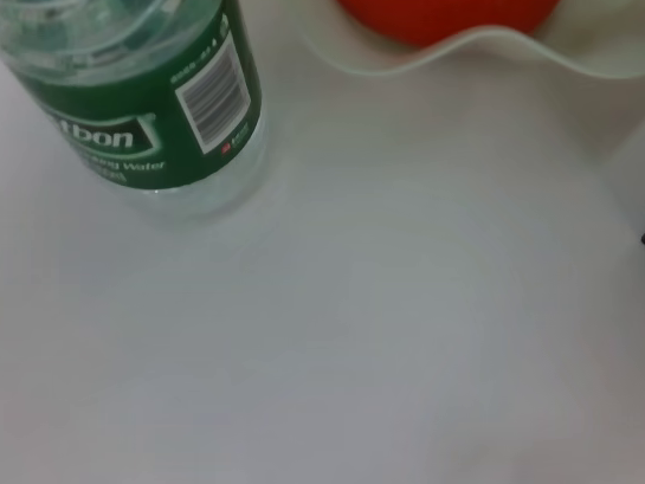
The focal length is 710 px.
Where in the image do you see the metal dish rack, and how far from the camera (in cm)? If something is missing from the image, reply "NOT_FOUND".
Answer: NOT_FOUND
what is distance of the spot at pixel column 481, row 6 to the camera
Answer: 21.4 centimeters.
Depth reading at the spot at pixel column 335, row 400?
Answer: 20.6 centimeters.
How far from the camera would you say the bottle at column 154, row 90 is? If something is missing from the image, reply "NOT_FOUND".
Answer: 16.2 centimeters.
